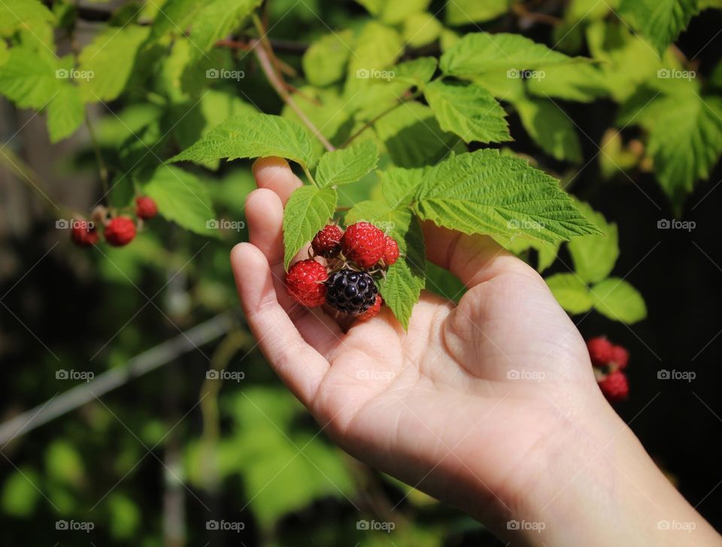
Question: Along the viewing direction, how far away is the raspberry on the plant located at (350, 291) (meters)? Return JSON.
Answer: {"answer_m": 0.201}

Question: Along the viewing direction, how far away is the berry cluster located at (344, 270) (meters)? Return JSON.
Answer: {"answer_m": 0.205}

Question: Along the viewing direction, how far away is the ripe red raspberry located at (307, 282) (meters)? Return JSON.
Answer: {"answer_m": 0.207}

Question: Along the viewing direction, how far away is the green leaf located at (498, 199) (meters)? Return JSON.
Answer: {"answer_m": 0.201}

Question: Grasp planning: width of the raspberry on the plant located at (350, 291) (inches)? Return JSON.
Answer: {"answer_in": 0.5}

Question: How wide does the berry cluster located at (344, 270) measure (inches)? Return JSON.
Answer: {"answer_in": 1.2}

